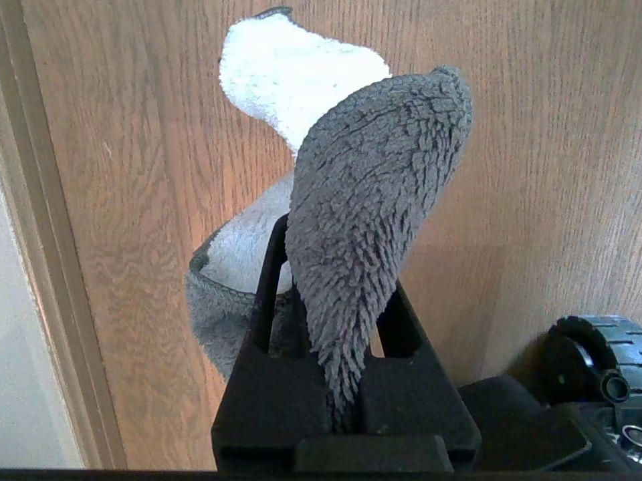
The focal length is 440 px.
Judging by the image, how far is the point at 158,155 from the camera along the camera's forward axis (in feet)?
1.445

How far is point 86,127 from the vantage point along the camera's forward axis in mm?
423

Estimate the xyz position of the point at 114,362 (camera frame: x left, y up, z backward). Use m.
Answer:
(0.268, -0.158, -0.539)

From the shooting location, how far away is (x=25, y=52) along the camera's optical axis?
381 millimetres

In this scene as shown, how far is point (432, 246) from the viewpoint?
0.506 metres

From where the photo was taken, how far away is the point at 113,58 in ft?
1.314

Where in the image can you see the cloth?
[370,200]

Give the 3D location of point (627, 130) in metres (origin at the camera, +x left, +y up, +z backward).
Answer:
(-0.307, 0.111, -0.466)

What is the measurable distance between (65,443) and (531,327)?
576 mm

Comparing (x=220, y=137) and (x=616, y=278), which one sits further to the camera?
(x=616, y=278)

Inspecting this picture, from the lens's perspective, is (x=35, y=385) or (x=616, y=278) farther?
(x=616, y=278)

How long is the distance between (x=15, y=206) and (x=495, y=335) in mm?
549

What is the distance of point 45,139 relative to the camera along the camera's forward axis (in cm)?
41.3

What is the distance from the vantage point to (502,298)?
0.537 metres

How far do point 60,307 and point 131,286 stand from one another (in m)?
0.079

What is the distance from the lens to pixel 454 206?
48.8 centimetres

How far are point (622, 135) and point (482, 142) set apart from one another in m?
0.141

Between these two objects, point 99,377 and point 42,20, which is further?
point 99,377
